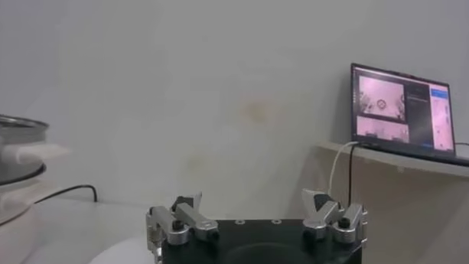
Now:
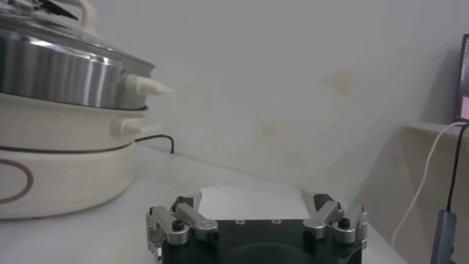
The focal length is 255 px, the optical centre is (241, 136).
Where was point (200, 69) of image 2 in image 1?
[117, 111]
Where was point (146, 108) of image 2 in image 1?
[42, 170]
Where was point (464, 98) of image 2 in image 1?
[358, 117]
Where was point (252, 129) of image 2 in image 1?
[177, 166]
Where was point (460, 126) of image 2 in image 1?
[351, 146]
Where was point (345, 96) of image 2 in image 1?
[262, 124]
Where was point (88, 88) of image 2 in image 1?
out of view
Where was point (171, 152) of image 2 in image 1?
[94, 200]
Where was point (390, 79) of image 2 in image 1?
[299, 104]
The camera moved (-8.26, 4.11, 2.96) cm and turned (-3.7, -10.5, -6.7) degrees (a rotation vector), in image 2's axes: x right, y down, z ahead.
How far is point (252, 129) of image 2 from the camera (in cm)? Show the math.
Match in image 1: (177, 166)
Lens distortion: small
Without the rotation = (177, 166) rotated by (3.7, 10.5, 6.7) degrees = (223, 144)
Parallax in x = 223 - 252 = -29 px
Pixels from centre = 223 - 241 = -18 px
Depth = (focal length × move right - pixels from centre × move ahead) / parallax = (255 × (-8.26) - (-18) × 2.96) / (-29) = (-2106.3 - (-53.28)) / (-29) = -2053.02 / (-29) = 70.8 cm
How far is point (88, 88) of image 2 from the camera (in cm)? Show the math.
Match in image 1: out of view, so can't triangulate
Estimated depth ≈ 29.6 cm
